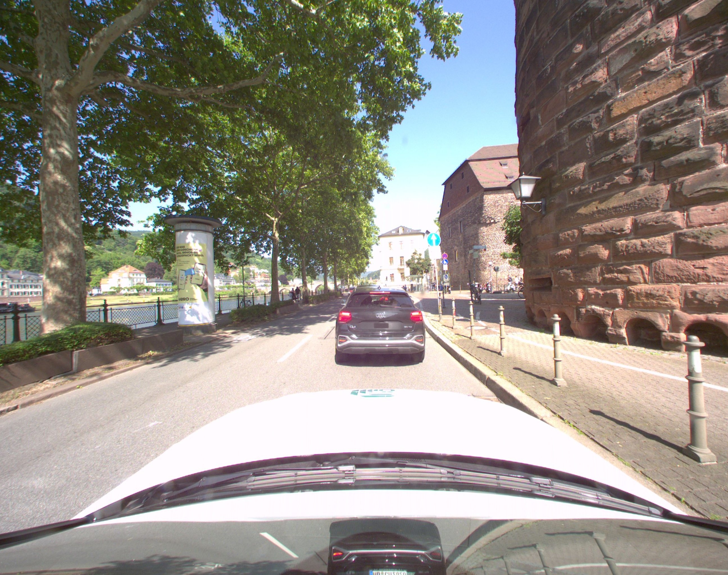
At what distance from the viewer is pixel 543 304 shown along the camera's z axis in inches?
269

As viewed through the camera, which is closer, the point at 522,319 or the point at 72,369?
the point at 72,369

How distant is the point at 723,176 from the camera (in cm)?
403

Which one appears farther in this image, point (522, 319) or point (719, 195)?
point (522, 319)

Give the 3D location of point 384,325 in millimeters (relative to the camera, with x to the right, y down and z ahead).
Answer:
(294, 731, 5052)

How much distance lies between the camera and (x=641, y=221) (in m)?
4.71

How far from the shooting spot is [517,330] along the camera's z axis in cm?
710

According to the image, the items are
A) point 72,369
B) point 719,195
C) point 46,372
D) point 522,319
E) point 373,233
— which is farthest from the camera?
point 373,233

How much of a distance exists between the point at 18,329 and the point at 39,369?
5.05 meters

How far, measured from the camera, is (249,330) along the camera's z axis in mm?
10949

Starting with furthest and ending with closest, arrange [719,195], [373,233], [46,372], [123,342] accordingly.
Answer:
1. [373,233]
2. [123,342]
3. [46,372]
4. [719,195]

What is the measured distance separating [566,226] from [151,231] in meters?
23.4

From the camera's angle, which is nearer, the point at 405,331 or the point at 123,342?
the point at 405,331

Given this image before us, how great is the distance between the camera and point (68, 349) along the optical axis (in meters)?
5.26

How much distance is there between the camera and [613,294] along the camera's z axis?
5.18m

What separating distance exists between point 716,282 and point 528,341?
110 inches

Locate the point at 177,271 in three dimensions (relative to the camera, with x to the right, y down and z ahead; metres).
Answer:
(-7.04, -0.53, 10.01)

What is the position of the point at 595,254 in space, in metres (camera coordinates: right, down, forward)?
(4.47, -0.61, 5.37)

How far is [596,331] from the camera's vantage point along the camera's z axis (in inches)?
230

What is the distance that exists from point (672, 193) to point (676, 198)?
99mm

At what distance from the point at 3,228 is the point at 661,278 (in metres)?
20.2

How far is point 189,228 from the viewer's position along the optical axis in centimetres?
995

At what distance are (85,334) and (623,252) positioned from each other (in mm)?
10559
